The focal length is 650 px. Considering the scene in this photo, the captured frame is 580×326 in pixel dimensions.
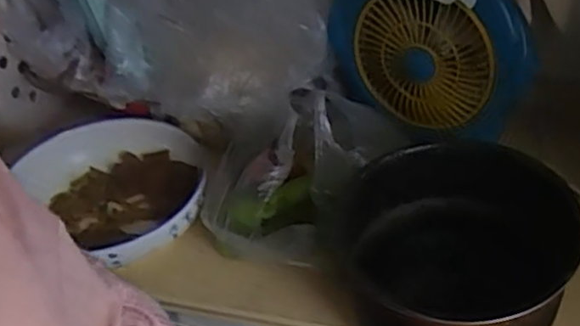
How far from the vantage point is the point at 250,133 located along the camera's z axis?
2.560ft

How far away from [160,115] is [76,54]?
116 mm

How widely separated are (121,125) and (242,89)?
172 mm

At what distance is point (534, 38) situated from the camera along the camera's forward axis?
0.752 metres

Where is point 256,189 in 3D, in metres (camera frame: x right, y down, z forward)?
(-0.032, 0.029, 0.695)

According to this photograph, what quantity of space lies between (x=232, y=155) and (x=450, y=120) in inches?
10.65

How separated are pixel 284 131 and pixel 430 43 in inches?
7.68

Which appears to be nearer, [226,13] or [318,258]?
[318,258]

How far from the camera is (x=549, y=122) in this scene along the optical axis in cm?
83.9

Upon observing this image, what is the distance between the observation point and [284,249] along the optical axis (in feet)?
2.244

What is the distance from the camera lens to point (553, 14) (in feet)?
2.412

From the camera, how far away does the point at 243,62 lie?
2.603 ft

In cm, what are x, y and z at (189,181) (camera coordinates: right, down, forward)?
(-11.6, 2.4, 82.5)

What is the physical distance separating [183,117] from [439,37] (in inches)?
12.58

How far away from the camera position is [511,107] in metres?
0.820

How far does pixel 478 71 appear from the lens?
74.3 centimetres

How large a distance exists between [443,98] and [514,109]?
112 mm

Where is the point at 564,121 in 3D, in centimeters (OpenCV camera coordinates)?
(36.6, -5.7, 83.9)

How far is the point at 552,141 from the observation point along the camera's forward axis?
2.780 feet
